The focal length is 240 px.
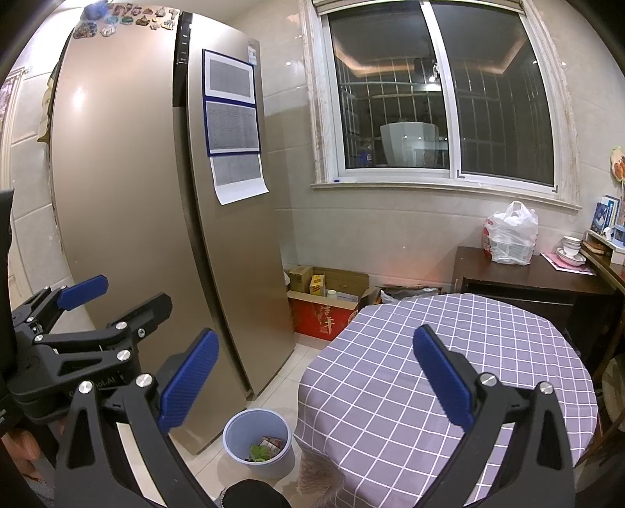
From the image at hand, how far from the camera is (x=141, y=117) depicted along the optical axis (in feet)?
1.486

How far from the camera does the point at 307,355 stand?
54.04 inches

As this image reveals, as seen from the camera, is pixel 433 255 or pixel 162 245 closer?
pixel 162 245

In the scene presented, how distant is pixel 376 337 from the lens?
0.464 metres

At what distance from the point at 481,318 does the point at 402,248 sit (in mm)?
844

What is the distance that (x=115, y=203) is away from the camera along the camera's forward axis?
1.484 ft

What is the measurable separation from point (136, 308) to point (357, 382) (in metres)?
0.350

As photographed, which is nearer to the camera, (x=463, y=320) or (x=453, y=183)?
(x=463, y=320)

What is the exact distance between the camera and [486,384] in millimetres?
61

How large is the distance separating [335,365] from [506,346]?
14.23 inches

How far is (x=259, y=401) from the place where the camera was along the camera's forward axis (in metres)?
1.053

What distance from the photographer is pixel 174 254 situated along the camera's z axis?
2.131ft

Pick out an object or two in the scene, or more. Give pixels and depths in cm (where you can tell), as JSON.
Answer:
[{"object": "tall bronze fridge", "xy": [156, 203], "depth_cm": 56.9}, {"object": "pale blue bin", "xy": [258, 442], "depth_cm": 76.9}, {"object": "dark side table", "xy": [539, 278]}, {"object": "white plastic bag", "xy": [511, 233], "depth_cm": 77.9}]

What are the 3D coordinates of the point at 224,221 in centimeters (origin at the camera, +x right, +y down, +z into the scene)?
(-32.5, -14.3, 82.4)

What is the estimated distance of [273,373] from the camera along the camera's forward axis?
1.192m

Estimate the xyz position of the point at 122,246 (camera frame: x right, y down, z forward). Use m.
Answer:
(-0.507, -0.040, 0.489)

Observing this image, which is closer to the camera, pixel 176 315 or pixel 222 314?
pixel 176 315

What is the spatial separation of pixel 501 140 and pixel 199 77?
1.436 m
